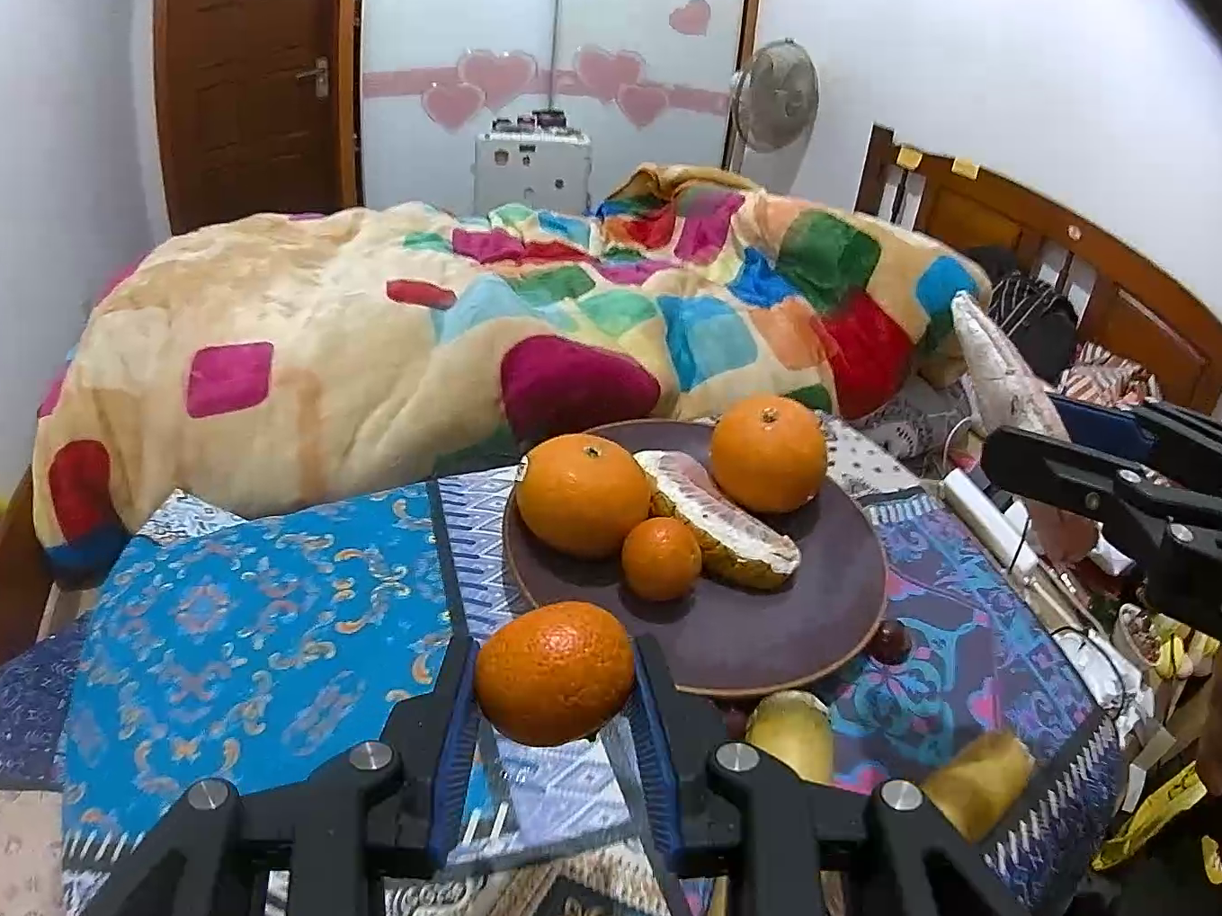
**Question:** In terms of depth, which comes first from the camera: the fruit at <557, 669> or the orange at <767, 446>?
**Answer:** The nearer one is the fruit.

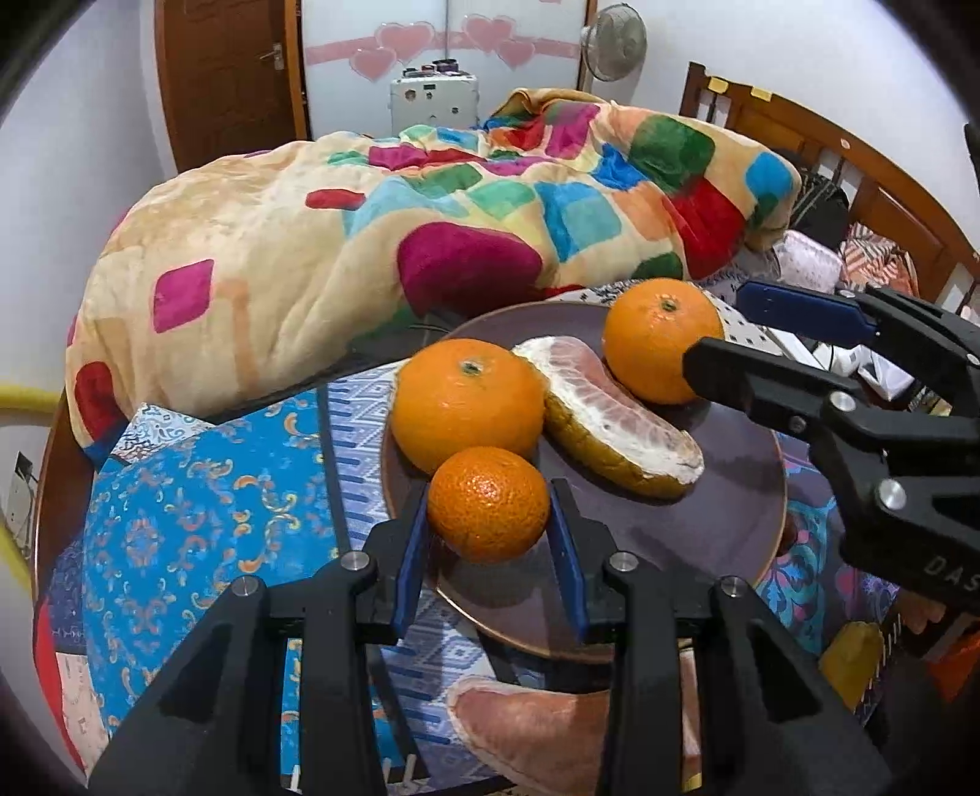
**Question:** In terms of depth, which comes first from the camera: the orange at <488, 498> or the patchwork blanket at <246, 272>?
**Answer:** The nearer one is the orange.

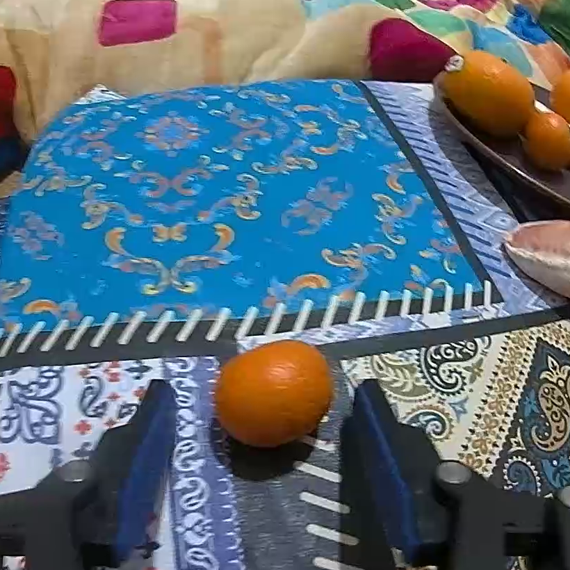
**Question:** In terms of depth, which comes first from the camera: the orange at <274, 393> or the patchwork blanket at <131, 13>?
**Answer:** The nearer one is the orange.

